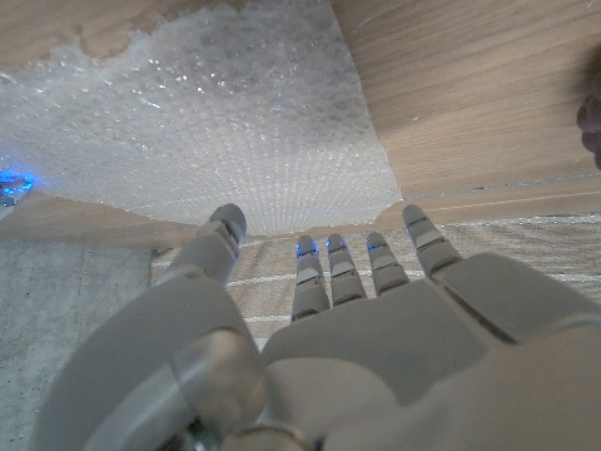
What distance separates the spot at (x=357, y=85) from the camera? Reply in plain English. The picture puts the spot at (x=357, y=85) at a depth of 0.166 m.
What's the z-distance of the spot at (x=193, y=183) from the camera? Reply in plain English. The picture puts the spot at (x=193, y=183) at a depth of 0.337 m.
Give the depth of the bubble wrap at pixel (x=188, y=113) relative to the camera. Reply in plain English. The distance from the camera to the bubble wrap at pixel (x=188, y=113) comes out to 0.196 m.
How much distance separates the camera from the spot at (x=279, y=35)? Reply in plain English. Along the camera's viewing axis, the spot at (x=279, y=35) is 0.134 m out.
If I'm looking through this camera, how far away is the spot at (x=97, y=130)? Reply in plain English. The distance from the camera to the spot at (x=97, y=130) comes out to 0.221 m.
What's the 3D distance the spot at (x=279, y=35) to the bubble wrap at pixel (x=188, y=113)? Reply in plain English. The actual distance between the spot at (x=279, y=35) and the bubble wrap at pixel (x=188, y=113) is close to 0.091 m.
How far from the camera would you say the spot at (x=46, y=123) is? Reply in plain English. The camera sees the spot at (x=46, y=123) at a depth of 0.211 m.
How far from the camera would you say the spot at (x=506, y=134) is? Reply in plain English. The spot at (x=506, y=134) is at a depth of 0.222 m.
